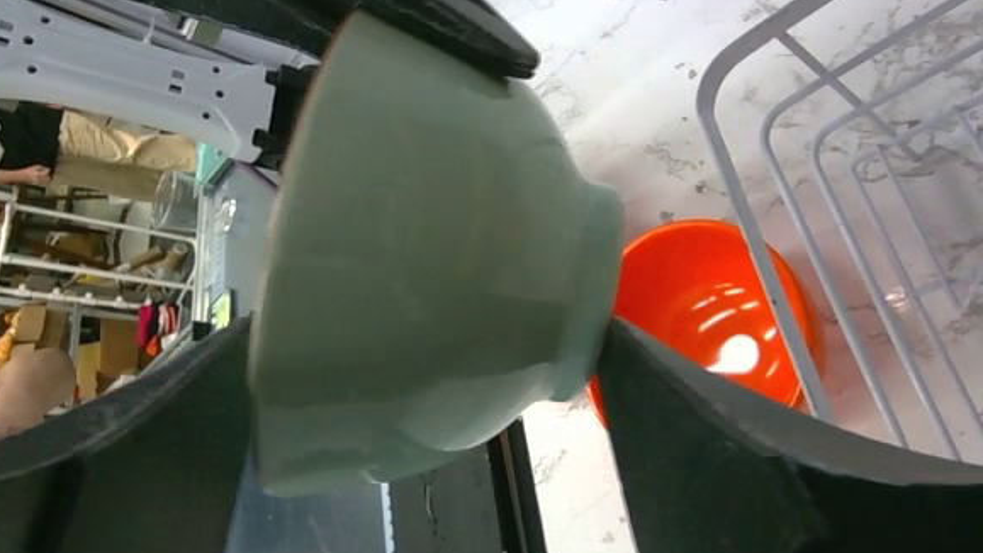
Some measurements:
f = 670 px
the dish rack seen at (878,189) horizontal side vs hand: Right.
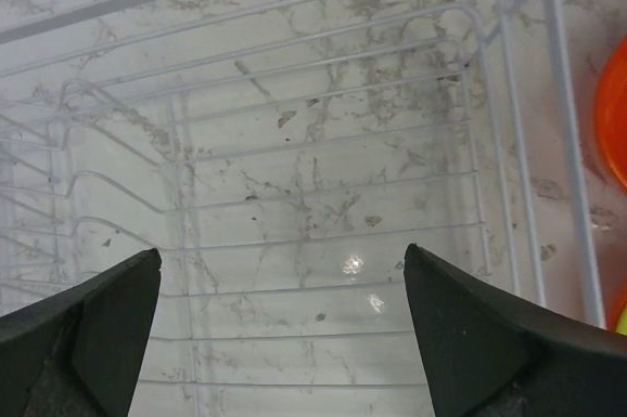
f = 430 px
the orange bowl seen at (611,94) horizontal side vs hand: Right.
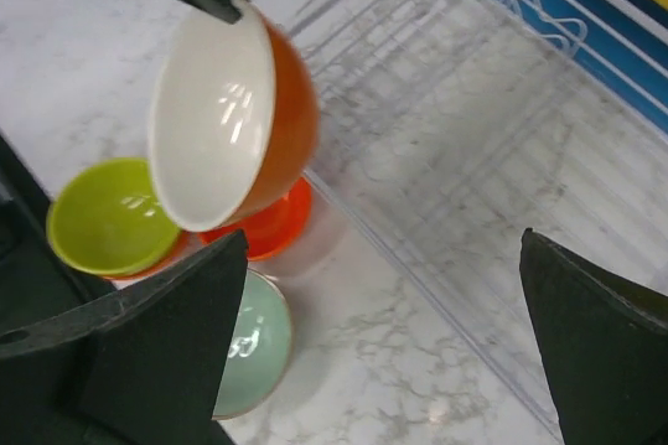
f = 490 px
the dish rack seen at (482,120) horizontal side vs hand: Right.
